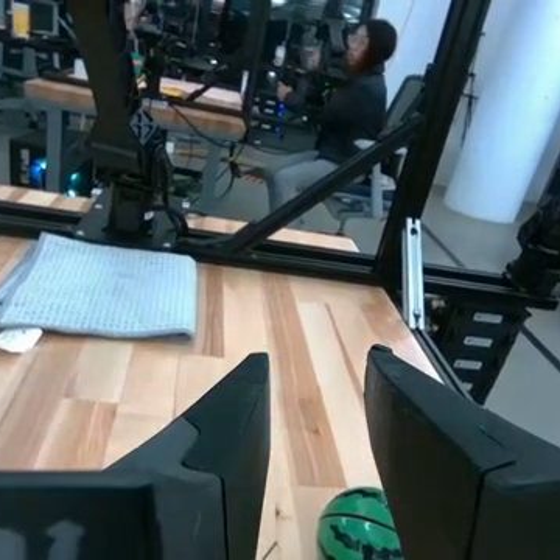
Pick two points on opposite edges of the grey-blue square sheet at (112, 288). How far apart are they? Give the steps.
Real span ≈ 20.9 cm
Opposite edges: (3, 279), (197, 295)
Apparent span = sqrt((197 - 3)^2 + (295 - 279)^2) = 195 px
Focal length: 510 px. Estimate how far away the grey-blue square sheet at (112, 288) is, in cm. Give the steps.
Distance from the camera = focal length * real span / apparent span = 510 * 20.9 / 195 = 54.7 cm
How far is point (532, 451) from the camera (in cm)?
6.3
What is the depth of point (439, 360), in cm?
59.0
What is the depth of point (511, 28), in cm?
446.7
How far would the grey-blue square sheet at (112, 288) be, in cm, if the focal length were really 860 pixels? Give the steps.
Distance from the camera = focal length * real span / apparent span = 860 * 20.9 / 195 = 92.2 cm
